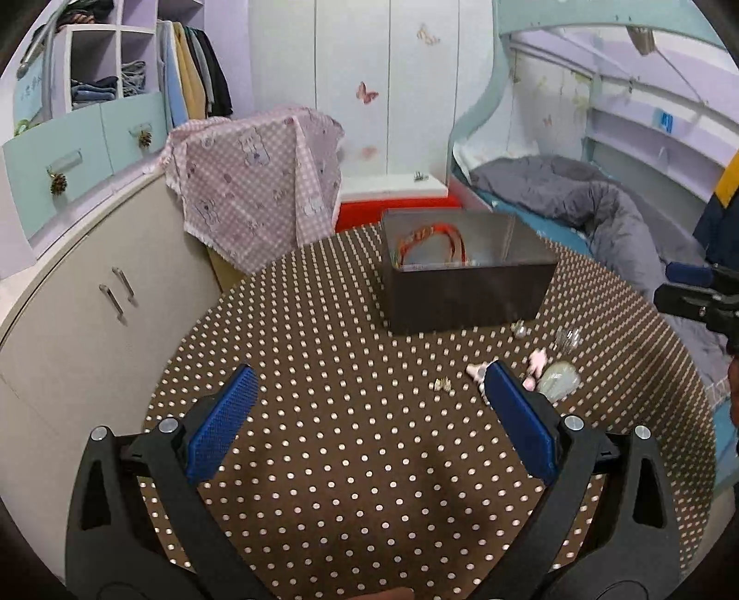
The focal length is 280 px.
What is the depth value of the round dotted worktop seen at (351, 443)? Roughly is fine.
about 16 cm
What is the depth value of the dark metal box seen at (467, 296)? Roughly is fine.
about 21 cm
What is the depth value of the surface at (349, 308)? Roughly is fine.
about 26 cm
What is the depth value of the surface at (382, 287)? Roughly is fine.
about 28 cm
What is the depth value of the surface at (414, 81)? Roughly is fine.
about 126 cm
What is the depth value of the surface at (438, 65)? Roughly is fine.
about 120 cm
